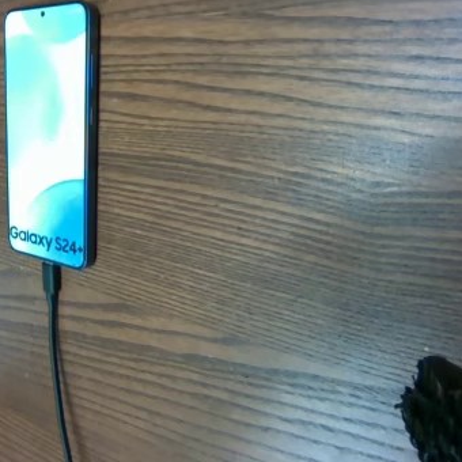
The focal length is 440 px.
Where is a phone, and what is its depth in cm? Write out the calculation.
Location: (50, 31)
Opposite edges: (51, 4), (51, 261)
Size in pixels = 261 - 4 = 257 px
Physical size ≈ 15.5 cm
Depth = focal length × physical size / size in pixels = 440 × 15.5 / 257 = 26.5 cm
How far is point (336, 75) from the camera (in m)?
0.193
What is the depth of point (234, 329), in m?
0.235
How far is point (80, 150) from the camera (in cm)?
26.0
